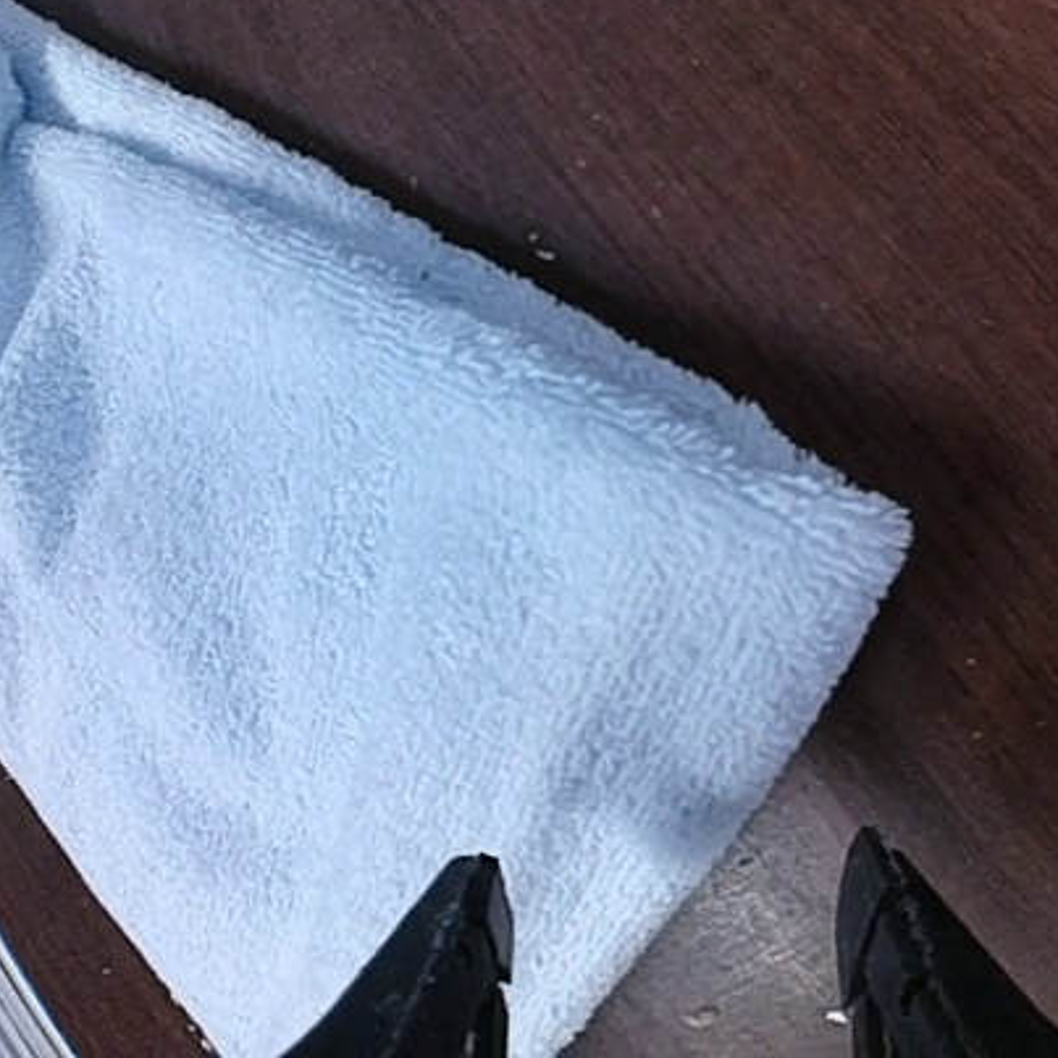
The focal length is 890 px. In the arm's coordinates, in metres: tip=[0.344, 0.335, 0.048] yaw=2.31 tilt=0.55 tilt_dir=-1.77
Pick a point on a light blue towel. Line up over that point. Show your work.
Light blue towel: pixel (329, 571)
Going straight down, the gripper lands at: (713, 850)
Error right in the image ≈ -0.062 m
Error up in the image ≈ 0.034 m
Image right, in the arm's axes = (cos(yaw), sin(yaw)) = (cos(2.31), sin(2.31)) = (-0.674, 0.739)
Image up, in the arm's axes = (-sin(yaw), cos(yaw)) = (-0.739, -0.674)
Move = error right × image right + error up × image up = -0.062 × (-0.674, 0.739) + 0.034 × (-0.739, -0.674) = (0.017, -0.069) m
Target = tip + move = (0.344, 0.335) + (0.017, -0.069) = (0.361, 0.266) m
Distance to move = √(0.017² + (-0.069)²) = 0.071 m
Lined up to begin with (within 0.02 m)? 0.071 ≥ 0.02, so no
